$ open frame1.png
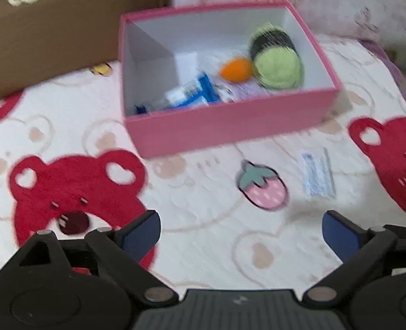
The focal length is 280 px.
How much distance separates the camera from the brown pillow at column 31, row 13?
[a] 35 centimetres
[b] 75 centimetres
a
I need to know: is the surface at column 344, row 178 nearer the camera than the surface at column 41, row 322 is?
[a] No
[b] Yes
a
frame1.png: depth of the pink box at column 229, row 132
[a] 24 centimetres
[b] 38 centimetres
b
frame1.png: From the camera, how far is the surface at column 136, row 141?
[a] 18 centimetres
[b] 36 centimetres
b
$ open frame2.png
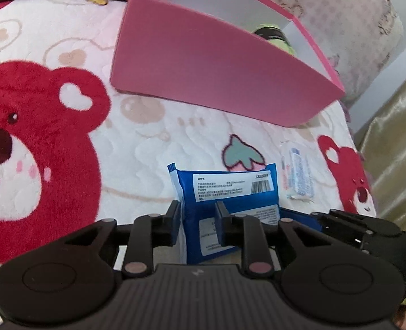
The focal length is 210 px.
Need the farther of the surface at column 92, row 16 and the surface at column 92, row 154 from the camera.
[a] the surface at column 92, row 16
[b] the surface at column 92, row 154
a
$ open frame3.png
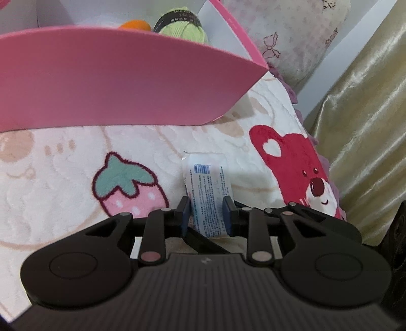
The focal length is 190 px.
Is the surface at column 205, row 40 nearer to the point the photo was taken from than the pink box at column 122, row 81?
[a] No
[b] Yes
a
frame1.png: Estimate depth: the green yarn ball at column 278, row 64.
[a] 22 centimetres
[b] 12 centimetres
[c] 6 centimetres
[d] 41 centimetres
d
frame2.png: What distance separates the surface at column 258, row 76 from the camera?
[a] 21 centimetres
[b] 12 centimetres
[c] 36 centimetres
a
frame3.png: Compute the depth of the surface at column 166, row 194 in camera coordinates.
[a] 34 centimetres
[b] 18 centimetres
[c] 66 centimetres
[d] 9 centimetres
b
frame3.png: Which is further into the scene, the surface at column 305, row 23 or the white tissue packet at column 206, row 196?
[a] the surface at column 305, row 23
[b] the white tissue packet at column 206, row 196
a
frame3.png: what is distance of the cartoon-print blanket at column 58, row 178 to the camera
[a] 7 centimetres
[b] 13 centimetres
b
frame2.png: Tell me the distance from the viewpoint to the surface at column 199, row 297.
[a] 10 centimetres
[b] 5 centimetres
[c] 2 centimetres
b
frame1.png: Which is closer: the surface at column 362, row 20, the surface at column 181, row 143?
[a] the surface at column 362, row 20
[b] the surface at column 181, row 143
b
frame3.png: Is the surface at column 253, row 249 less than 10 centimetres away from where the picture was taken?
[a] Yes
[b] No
a
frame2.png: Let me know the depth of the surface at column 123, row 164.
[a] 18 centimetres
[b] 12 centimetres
a
